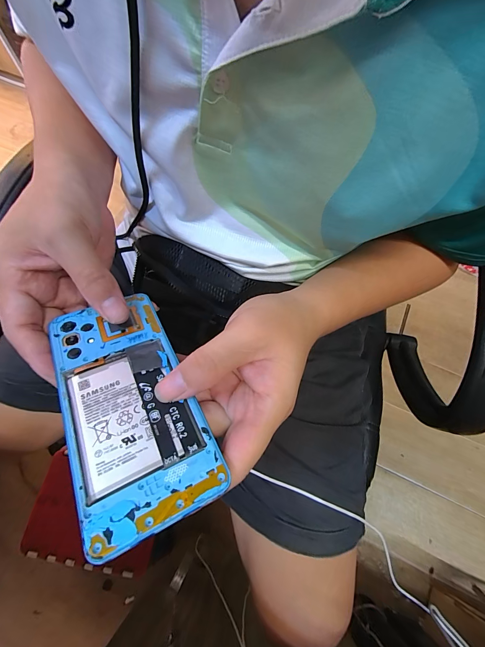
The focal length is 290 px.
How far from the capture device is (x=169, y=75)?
18.7cm

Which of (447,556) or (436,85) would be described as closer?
(436,85)

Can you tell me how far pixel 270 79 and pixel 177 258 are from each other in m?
0.173

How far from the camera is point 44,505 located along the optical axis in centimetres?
64.3

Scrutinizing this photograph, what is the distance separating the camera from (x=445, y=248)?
0.943ft

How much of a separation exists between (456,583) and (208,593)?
715 millimetres

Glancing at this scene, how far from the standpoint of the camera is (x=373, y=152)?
0.575 ft

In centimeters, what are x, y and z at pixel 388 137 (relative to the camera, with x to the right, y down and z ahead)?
(8.3, -10.6, 16.7)

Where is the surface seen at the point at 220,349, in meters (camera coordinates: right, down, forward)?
(-0.013, 0.015, 0.173)

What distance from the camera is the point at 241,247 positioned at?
0.926 feet

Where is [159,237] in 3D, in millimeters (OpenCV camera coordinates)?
(-90, -93, 319)

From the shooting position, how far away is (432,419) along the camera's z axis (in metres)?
0.380

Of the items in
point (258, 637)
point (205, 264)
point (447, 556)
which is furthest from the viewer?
point (447, 556)

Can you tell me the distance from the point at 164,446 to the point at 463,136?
232 mm

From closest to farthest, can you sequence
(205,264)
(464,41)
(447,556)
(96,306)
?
(464,41)
(96,306)
(205,264)
(447,556)

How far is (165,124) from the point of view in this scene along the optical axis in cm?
21.5

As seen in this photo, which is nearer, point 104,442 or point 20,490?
point 104,442

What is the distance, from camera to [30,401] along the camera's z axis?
0.373m

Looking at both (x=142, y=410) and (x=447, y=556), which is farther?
(x=447, y=556)

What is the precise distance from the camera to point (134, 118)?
8.35 inches

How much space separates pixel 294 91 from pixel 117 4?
11.3 cm

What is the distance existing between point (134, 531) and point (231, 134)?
0.800 feet

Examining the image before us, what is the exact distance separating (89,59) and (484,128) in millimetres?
251
